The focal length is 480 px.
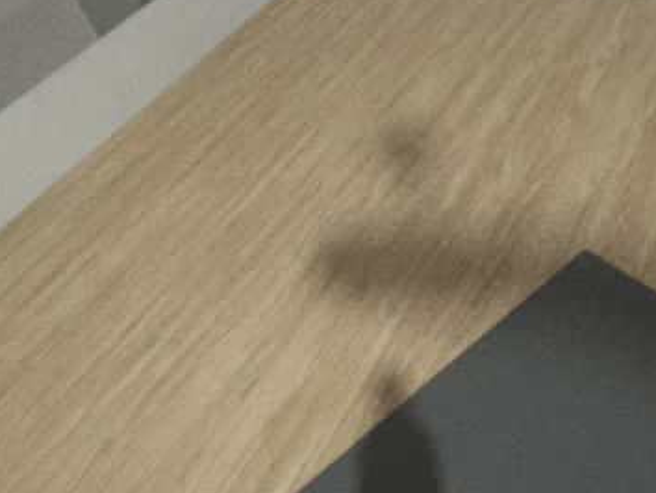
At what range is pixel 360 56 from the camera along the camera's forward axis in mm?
843

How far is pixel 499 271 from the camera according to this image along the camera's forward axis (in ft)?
1.68

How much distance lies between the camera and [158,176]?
0.76 metres

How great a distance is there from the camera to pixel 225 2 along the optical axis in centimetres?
97.7

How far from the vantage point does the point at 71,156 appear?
2.690 ft

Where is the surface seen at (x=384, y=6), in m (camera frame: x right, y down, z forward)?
(0.107, -0.451, 0.936)

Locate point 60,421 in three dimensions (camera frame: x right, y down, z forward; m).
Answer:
(-0.292, 0.192, 0.511)

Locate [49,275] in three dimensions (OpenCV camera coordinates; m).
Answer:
(-0.390, 0.041, 0.666)

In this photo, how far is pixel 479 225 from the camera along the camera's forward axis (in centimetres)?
55.8

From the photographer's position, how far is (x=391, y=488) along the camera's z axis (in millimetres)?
399

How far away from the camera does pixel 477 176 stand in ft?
1.99

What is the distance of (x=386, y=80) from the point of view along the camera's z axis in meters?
0.78

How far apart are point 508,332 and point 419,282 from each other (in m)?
0.10
